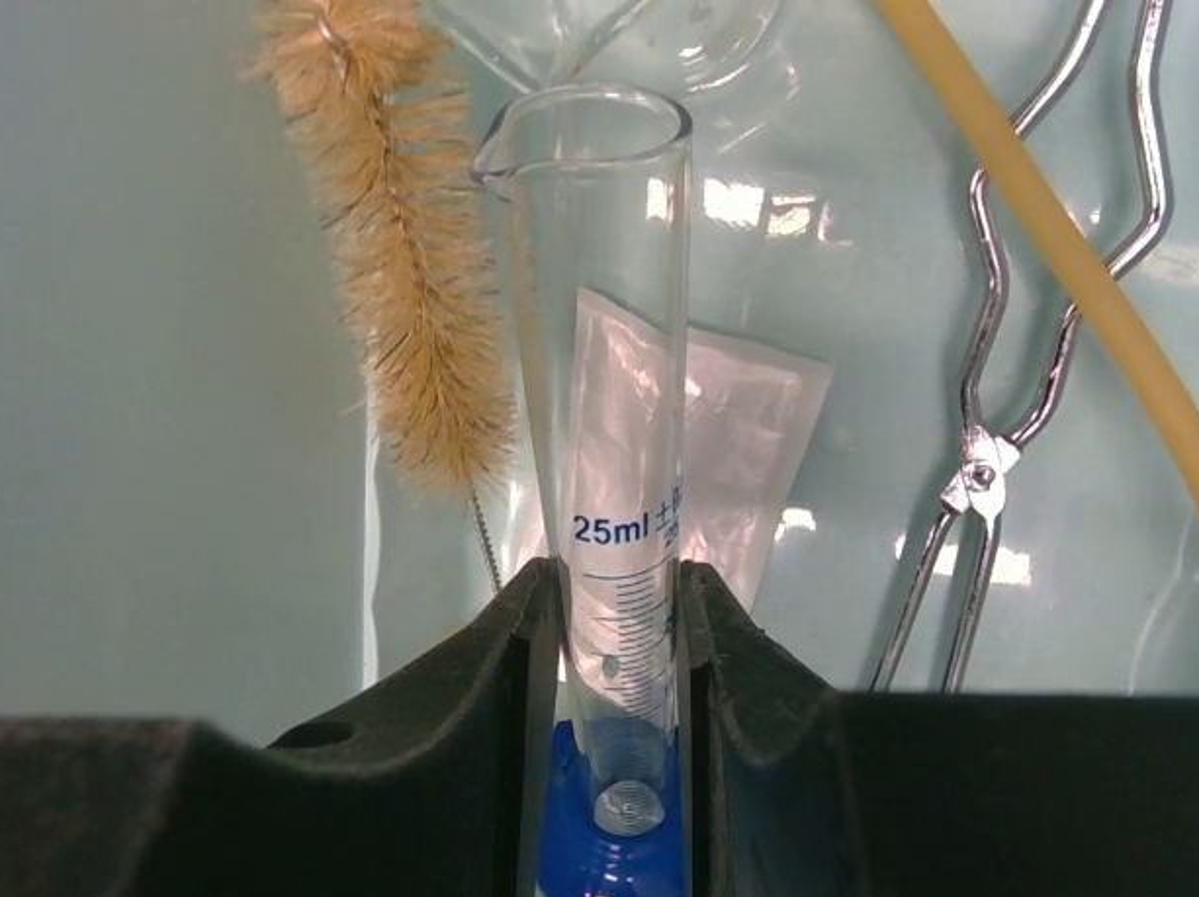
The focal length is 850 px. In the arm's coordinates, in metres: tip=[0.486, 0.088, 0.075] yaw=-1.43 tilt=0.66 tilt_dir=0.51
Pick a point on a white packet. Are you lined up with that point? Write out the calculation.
White packet: at (755, 389)
Spot straight below the gripper: (618, 577)
Offset right in the picture ≈ 0.016 m
Offset up in the picture ≈ 0.026 m
Picture right, in the arm's axes = (cos(yaw), sin(yaw)) = (cos(-1.43), sin(-1.43)) = (0.140, -0.990)
Picture up, in the arm's axes = (-sin(yaw), cos(yaw)) = (0.990, 0.140)
Move = offset right * picture right + offset up * picture up = 0.016 * (0.140, -0.990) + 0.026 * (0.990, 0.140) = (0.028, -0.012) m
New position = tip + move = (0.486, 0.088) + (0.028, -0.012) = (0.514, 0.076) m
Distance to move = sqrt(0.028^2 + (-0.012)^2) = 0.030 m
Lined up (within 0.02 m)? 0.030 >= 0.02, so no
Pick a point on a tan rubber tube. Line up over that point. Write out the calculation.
Tan rubber tube: at (975, 96)
Spot straight below the gripper: (618, 577)
Offset right in the picture ≈ 0.055 m
Offset up in the picture ≈ 0.084 m
Picture right, in the arm's axes = (cos(yaw), sin(yaw)) = (cos(-1.43), sin(-1.43)) = (0.140, -0.990)
Picture up, in the arm's axes = (-sin(yaw), cos(yaw)) = (0.990, 0.140)
Move = offset right * picture right + offset up * picture up = 0.055 * (0.140, -0.990) + 0.084 * (0.990, 0.140) = (0.091, -0.043) m
New position = tip + move = (0.486, 0.088) + (0.091, -0.043) = (0.577, 0.045) m
Distance to move = sqrt(0.091^2 + (-0.043)^2) = 0.101 m
Lined up already (within 0.02 m)? 0.101 >= 0.02, so no
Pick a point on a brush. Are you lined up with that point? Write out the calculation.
Brush: at (353, 63)
Spot straight below the gripper: (618, 577)
Offset right in the picture ≈ -0.031 m
Offset up in the picture ≈ 0.081 m
Picture right, in the arm's axes = (cos(yaw), sin(yaw)) = (cos(-1.43), sin(-1.43)) = (0.140, -0.990)
Picture up, in the arm's axes = (-sin(yaw), cos(yaw)) = (0.990, 0.140)
Move = offset right * picture right + offset up * picture up = -0.031 * (0.140, -0.990) + 0.081 * (0.990, 0.140) = (0.076, 0.042) m
New position = tip + move = (0.486, 0.088) + (0.076, 0.042) = (0.562, 0.130) m
Distance to move = sqrt(0.076^2 + 0.042^2) = 0.087 m
Lined up (within 0.02 m)? 0.087 >= 0.02, so no
